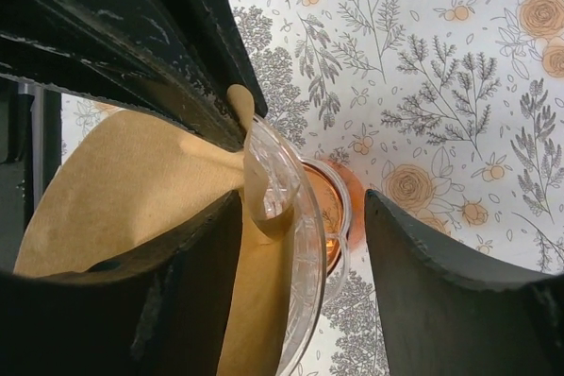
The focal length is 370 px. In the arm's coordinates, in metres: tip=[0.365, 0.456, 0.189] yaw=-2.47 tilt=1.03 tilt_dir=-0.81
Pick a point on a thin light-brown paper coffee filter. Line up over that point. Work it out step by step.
Thin light-brown paper coffee filter: at (139, 177)
Going straight down, the gripper lands at: (301, 201)
Error right in the image ≈ -0.057 m
Error up in the image ≈ 0.009 m
Image right, in the arm's axes = (cos(yaw), sin(yaw)) = (cos(-2.47), sin(-2.47)) = (-0.783, -0.622)
Image up, in the arm's axes = (-sin(yaw), cos(yaw)) = (0.622, -0.783)
Move = error right × image right + error up × image up = -0.057 × (-0.783, -0.622) + 0.009 × (0.622, -0.783) = (0.050, 0.028) m
New position = tip + move = (0.365, 0.456) + (0.050, 0.028) = (0.415, 0.484) m
Distance to move = √(0.050² + 0.028²) = 0.057 m
Lined up to begin with (within 0.02 m)? 0.057 ≥ 0.02, so no
